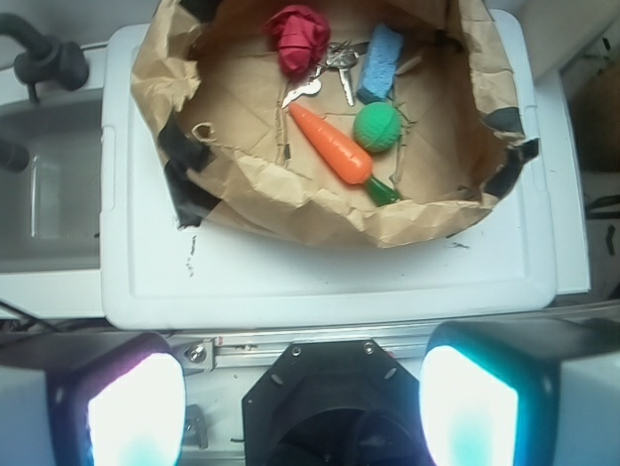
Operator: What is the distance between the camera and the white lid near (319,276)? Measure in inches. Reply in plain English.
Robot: The white lid near (319,276) has a depth from the camera of 11.4 in.
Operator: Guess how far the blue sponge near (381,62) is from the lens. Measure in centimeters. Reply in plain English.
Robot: The camera sees the blue sponge near (381,62) at a depth of 28.6 cm.
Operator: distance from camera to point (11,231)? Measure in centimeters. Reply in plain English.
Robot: In this image, the depth of point (11,231) is roughly 27.8 cm.
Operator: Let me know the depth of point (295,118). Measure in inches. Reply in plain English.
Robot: From where the picture was taken, point (295,118) is about 11.6 in away.
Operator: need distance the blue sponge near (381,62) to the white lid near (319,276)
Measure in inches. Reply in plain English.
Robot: From the blue sponge near (381,62) to the white lid near (319,276) it is 7.7 in.
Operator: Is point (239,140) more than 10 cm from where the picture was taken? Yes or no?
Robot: Yes.
